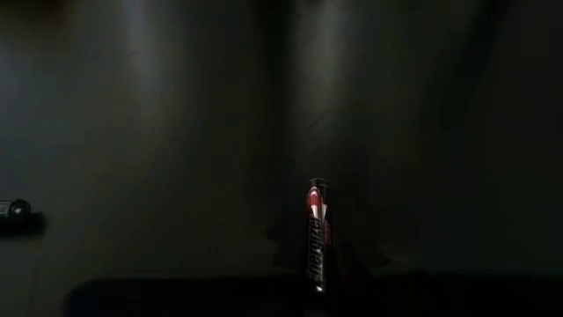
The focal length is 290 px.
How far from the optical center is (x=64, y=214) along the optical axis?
0.305 feet

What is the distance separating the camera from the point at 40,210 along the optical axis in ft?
0.312

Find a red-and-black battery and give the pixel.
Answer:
(318, 237)

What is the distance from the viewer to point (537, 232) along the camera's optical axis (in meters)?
0.085

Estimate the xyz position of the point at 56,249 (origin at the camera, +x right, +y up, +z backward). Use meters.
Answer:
(-0.070, -0.027, -0.087)

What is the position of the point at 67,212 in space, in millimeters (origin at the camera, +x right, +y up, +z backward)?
(-72, -17, -93)

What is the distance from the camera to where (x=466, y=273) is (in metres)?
0.080

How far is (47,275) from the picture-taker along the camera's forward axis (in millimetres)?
82

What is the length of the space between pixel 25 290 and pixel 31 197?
33mm

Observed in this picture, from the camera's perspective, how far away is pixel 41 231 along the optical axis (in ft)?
0.297

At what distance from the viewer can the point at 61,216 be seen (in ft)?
0.305

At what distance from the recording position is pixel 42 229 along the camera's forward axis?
91 mm
